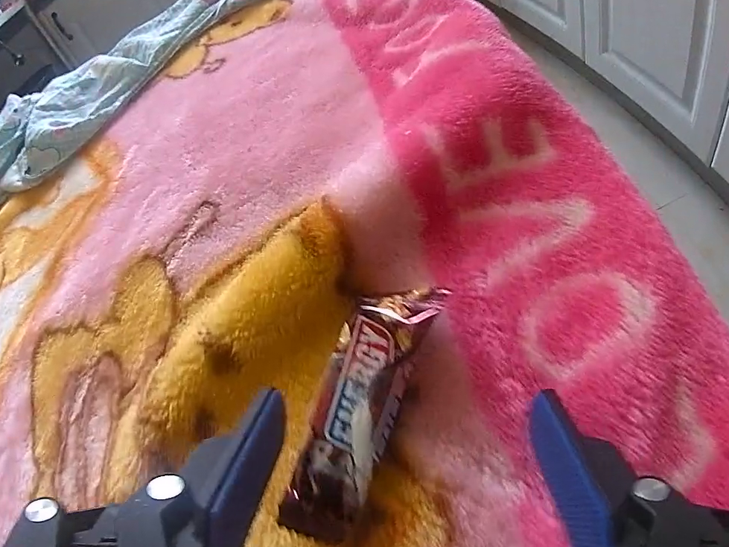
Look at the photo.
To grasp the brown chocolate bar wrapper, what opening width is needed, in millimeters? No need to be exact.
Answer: 23 millimetres
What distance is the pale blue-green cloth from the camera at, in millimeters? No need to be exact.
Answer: 322 millimetres
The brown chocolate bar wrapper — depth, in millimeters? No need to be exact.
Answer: 127 millimetres
